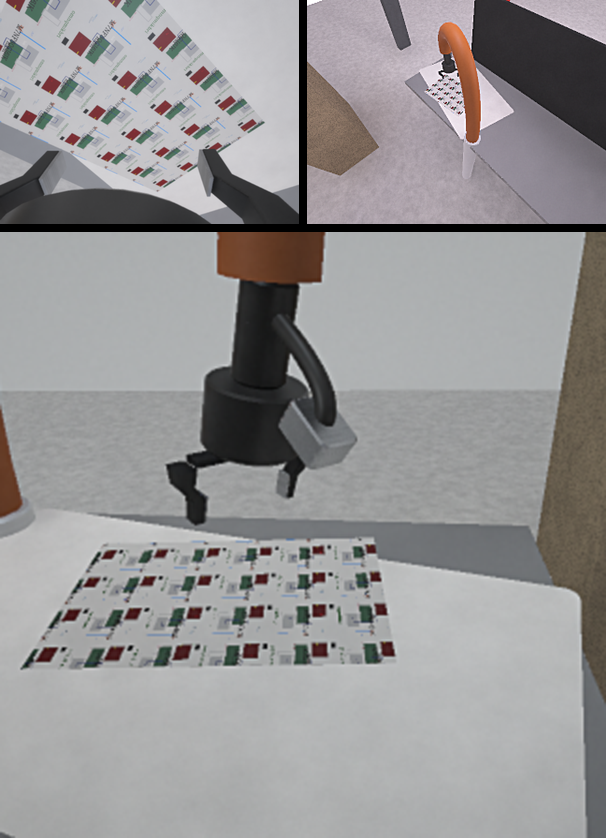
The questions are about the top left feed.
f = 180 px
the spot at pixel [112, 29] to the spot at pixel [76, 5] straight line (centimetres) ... 3
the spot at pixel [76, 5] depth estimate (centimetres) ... 15
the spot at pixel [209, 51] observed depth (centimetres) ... 18
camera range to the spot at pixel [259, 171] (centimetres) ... 31
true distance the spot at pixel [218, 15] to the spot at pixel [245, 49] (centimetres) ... 5
